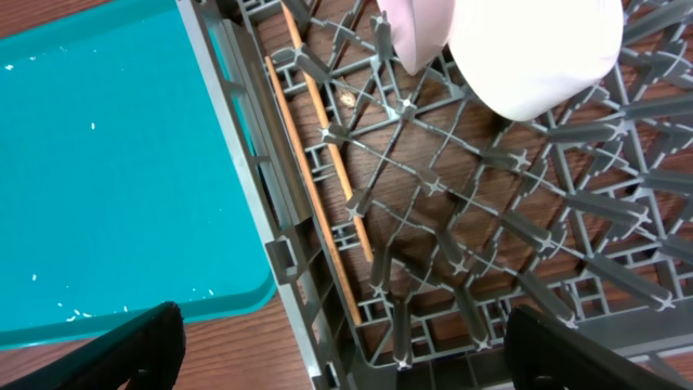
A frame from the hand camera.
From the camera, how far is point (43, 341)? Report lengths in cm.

It's about 36.4 cm away.

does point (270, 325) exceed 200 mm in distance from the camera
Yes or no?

yes

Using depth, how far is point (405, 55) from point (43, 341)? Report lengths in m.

That's roughly 0.450 m.

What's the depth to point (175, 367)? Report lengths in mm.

92 mm.

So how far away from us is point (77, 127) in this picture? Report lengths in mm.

It's about 346 mm away.

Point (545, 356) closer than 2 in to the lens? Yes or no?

no

